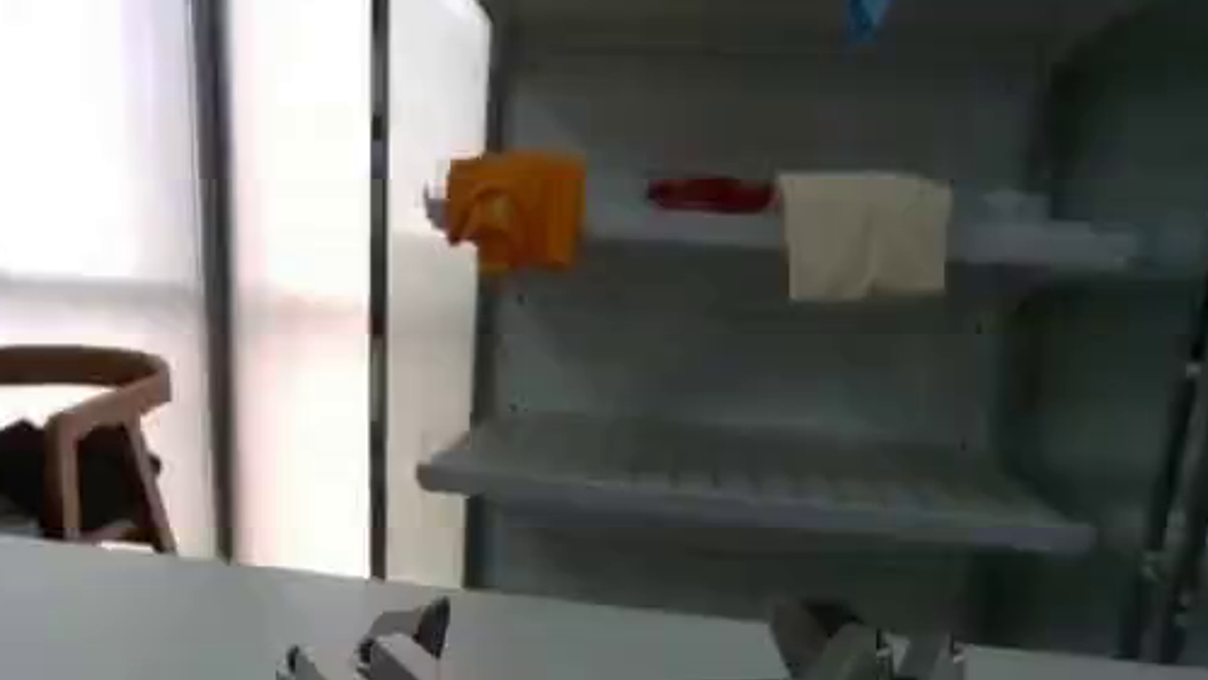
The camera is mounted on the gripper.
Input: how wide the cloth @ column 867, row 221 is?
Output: 19.3 centimeters
